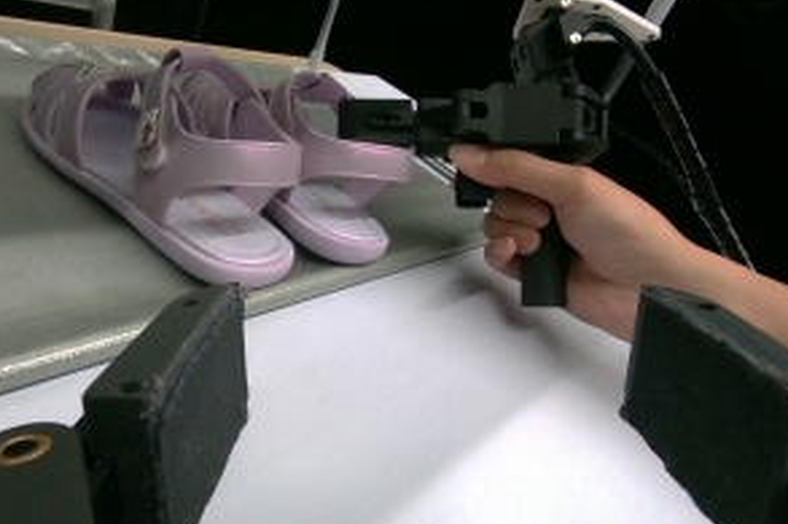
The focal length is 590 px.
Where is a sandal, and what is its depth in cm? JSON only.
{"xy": [162, 138], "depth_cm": 22.4}
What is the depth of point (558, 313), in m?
0.361
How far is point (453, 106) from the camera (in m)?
0.284
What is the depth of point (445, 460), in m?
0.226
